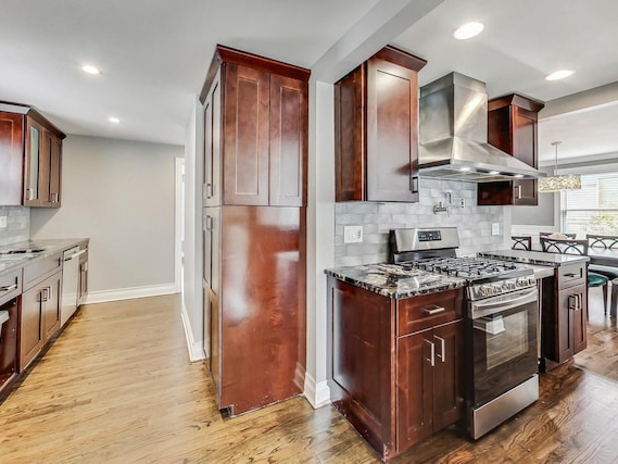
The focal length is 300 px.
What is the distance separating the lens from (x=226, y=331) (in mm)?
1951

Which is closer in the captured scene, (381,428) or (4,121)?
(381,428)

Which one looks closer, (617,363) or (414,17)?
(414,17)

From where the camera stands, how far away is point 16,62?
2120 mm

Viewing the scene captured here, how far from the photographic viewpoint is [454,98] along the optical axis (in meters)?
2.37

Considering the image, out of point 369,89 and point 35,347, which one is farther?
point 35,347

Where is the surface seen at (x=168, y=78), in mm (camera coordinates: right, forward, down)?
(-1137, 2395, -1238)

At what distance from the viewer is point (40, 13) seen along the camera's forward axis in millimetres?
1600

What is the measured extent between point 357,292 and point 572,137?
5.07 meters

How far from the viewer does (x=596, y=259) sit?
12.2 ft

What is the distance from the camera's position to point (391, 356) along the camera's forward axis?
1.55 meters

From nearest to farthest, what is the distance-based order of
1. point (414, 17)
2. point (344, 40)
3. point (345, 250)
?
point (414, 17) < point (344, 40) < point (345, 250)

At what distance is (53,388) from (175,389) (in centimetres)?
91

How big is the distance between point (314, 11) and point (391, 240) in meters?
1.58

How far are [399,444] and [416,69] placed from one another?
2.32 m

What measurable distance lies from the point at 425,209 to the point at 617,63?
64.0 inches

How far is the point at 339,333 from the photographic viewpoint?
2.02 meters

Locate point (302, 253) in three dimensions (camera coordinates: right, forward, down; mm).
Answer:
(-51, 2195, 159)

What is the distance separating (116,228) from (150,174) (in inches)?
36.8

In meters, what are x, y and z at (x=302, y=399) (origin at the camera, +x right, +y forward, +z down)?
(-0.05, 2.15, 1.20)

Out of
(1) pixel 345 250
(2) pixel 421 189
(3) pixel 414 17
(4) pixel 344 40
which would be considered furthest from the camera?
(2) pixel 421 189

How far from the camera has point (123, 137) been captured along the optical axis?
416 cm

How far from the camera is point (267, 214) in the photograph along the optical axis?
2.08 meters
